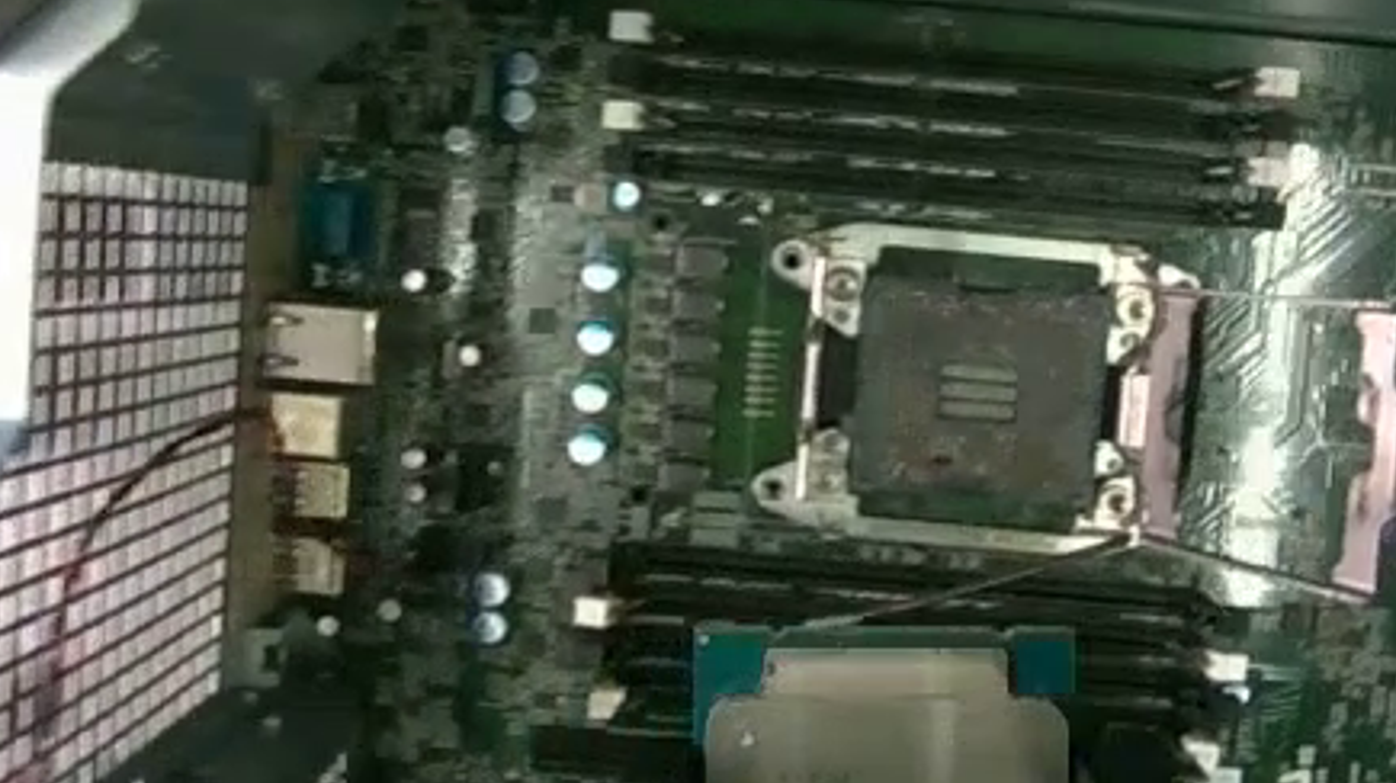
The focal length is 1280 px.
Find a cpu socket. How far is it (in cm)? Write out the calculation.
Position in the image: (986, 409)
Edges: (803, 376), (1168, 405)
Apparent size = √((1168 - 803)² + (405 - 376)²) = 366 px
Real size ≈ 8.7 cm
Distance from the camera = focal length · real size / apparent size = 1280 · 8.7 / 366 = 30.4 cm
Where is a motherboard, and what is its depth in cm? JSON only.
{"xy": [752, 306], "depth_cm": 31.0}
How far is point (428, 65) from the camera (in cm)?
30.8
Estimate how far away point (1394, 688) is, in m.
0.313
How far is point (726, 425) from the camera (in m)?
0.311
